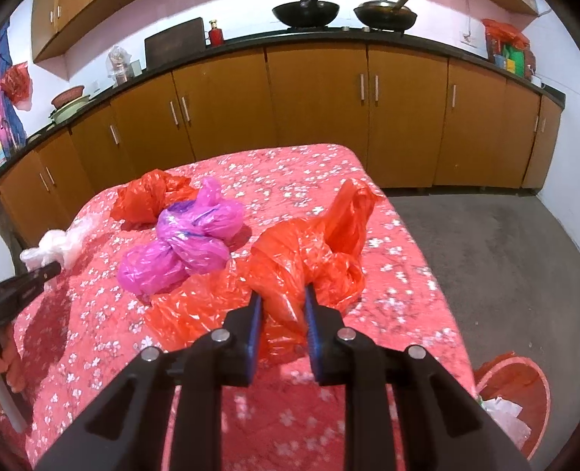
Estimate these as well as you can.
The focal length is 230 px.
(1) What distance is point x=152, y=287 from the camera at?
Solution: Roughly 16.2 centimetres.
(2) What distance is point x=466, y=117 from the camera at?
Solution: Roughly 73.8 centimetres.
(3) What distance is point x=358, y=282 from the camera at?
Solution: Roughly 12.8 centimetres.
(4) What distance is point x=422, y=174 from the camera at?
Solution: Roughly 97.2 centimetres.
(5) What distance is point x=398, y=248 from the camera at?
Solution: Roughly 19.3 centimetres.
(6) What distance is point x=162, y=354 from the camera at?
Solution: Roughly 6.3 centimetres.
